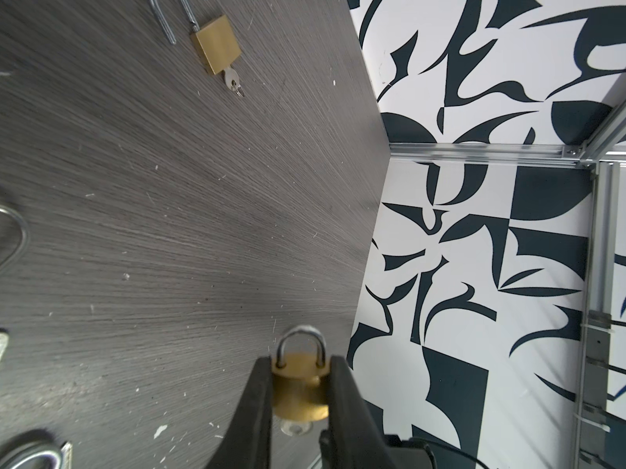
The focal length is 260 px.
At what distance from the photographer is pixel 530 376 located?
578mm

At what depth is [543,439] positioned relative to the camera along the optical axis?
0.552 metres

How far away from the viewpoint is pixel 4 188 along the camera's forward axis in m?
0.113

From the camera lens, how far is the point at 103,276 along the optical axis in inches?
6.15

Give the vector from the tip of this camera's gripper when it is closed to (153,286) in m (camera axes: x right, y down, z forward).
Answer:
(-0.111, -0.012, 0.091)

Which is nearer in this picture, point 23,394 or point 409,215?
point 23,394

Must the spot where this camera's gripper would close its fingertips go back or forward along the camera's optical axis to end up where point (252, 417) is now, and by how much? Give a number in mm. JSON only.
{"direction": "back", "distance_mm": 29}

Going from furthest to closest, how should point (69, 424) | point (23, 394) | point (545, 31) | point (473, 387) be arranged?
point (473, 387) > point (545, 31) > point (69, 424) > point (23, 394)

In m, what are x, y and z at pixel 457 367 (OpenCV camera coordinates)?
(0.325, 0.282, 0.630)

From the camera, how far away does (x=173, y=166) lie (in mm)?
184

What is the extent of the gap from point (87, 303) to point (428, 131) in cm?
75.9

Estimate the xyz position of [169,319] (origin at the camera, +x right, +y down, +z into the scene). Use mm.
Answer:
(-114, 63, 203)

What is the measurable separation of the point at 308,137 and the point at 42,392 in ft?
1.057

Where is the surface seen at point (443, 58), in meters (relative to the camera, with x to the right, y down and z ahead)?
(0.240, -0.305, 0.488)

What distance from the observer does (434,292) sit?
2.235 ft

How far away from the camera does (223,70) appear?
0.202 m

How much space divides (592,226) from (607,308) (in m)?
0.156

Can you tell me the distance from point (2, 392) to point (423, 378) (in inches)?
28.03

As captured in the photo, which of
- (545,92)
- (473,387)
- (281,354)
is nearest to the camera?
(281,354)

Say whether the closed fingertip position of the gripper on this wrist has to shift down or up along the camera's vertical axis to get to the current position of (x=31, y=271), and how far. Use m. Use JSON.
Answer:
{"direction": "up", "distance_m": 0.029}

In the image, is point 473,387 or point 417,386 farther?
point 417,386

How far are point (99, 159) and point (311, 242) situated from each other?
0.288 metres

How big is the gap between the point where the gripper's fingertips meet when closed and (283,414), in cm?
1.2

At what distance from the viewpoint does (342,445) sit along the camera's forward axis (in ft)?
0.210

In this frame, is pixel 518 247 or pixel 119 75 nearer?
pixel 119 75

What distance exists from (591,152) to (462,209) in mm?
253

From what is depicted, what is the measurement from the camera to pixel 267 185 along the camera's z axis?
0.284 meters
